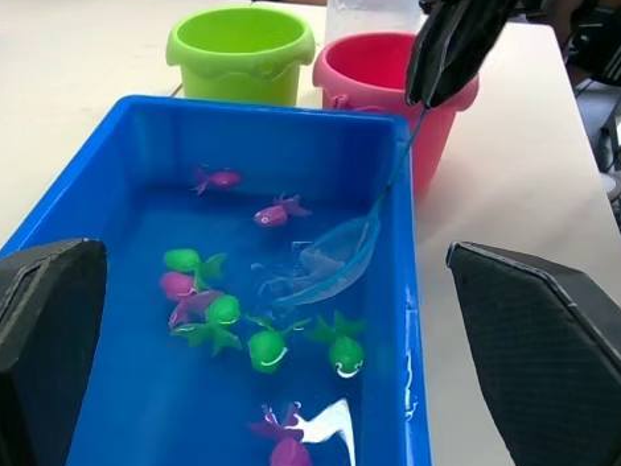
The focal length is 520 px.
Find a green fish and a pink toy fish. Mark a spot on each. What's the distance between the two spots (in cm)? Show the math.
Green fish: pixel (346, 355), depth ~ 24.5 cm
Pink toy fish: pixel (272, 217), depth ~ 33.1 cm
Offset in the image plane ~ 8.3 cm
Depth offset = 33.1 - 24.5 = 8.6 cm
Total distance = sqrt(offset in the image plane**2 + depth offset**2) = sqrt(8.3**2 + 8.6**2) = 12.0 cm
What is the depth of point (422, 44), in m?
0.254
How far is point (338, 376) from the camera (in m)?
0.245
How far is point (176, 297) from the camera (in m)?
0.282
